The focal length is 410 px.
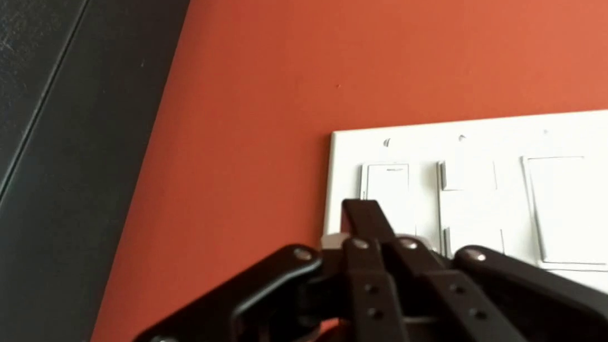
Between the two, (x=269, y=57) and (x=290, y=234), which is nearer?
(x=290, y=234)

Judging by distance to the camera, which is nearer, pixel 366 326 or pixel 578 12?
pixel 366 326

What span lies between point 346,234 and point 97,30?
0.673 feet

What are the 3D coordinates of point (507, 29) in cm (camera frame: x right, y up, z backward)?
(13.6, 9.4, -28.2)

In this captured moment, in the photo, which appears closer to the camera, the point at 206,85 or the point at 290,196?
the point at 290,196

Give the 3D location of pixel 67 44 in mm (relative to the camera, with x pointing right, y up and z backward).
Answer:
(-134, 71, -229)

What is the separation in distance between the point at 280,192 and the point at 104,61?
0.138 m

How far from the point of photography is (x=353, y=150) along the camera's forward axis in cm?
26.9

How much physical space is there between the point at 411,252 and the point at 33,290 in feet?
0.614

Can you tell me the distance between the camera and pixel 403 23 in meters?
0.305

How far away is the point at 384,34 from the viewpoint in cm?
30.5

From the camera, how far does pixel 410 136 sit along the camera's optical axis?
0.264m

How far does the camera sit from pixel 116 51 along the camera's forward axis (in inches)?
10.40

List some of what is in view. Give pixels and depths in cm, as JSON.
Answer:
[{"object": "wall", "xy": [257, 88], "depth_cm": 31.2}, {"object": "switch plate", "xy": [587, 134], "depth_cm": 23.5}]

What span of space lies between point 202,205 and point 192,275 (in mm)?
48

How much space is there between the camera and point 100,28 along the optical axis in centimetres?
25.2

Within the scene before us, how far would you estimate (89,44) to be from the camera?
0.241 meters

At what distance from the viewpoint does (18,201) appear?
195 mm
